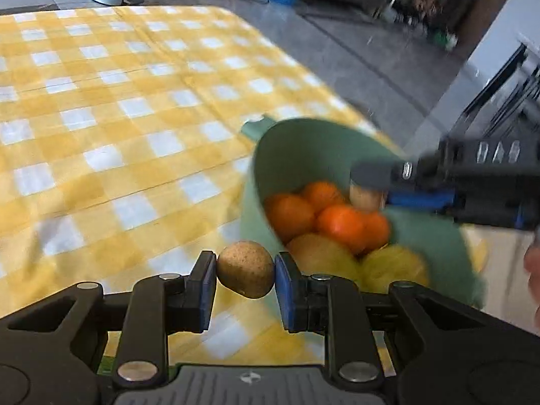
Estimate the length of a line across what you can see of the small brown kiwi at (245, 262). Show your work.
Physical size ≈ 2.1 cm
Edges: (245, 241), (245, 297)
Size in the image = 297 - 241 = 56 px
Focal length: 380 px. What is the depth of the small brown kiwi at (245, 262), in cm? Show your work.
Depth = focal length · physical size / size in the image = 380 · 2.1 / 56 = 14.2 cm
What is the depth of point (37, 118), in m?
0.291
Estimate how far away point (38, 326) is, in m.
0.074
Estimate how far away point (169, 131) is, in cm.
34.8
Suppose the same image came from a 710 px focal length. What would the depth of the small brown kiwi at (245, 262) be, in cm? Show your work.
Depth = focal length · physical size / size in the image = 710 · 2.1 / 56 = 26.6 cm
